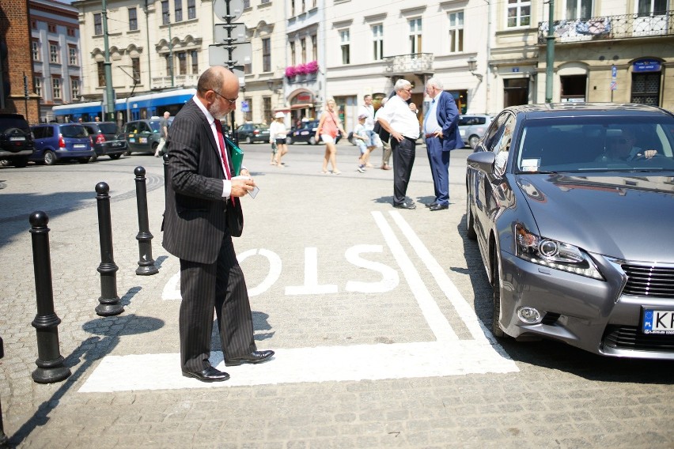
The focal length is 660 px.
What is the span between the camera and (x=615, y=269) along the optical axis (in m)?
3.64

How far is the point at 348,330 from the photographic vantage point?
4953 mm

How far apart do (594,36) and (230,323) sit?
3463cm

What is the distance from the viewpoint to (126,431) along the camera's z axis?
339cm

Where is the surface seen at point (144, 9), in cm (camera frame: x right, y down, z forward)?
(-1784, -1997, 6141)

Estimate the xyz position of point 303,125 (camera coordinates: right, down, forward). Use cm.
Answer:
(-199, -589, 3931)

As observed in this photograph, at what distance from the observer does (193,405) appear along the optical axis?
369 cm

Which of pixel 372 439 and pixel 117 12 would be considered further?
pixel 117 12

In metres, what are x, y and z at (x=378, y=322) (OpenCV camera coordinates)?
(0.32, 0.76, 5.14)

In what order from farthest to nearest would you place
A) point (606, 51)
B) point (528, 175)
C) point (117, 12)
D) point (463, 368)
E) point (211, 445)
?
point (117, 12)
point (606, 51)
point (528, 175)
point (463, 368)
point (211, 445)

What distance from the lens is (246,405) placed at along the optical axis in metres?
3.67

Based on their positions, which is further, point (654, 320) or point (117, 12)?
point (117, 12)

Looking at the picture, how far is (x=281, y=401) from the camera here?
3.71 m

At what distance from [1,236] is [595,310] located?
8028 mm

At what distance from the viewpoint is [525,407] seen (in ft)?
11.7

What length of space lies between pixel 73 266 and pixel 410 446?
515 cm

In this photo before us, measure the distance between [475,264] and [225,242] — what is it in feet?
11.8

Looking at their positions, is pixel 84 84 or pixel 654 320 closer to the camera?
pixel 654 320

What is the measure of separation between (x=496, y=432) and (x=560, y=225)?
53.0 inches

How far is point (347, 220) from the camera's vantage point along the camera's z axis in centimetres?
966

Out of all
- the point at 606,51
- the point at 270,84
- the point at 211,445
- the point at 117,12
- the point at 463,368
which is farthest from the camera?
the point at 117,12

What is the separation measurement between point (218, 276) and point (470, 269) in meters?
3.40

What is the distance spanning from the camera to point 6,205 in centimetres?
1240
